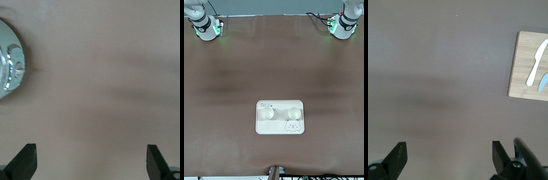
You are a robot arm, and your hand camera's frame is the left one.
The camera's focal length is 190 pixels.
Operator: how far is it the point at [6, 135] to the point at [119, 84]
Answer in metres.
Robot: 0.408 m.
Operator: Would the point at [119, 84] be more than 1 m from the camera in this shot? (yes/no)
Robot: No.
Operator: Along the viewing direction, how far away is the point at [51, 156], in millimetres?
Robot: 659 mm.
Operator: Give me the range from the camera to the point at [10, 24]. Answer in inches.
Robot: 21.3 in.
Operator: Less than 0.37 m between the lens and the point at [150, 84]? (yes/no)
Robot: No.
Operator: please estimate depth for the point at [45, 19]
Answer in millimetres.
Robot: 536 mm.
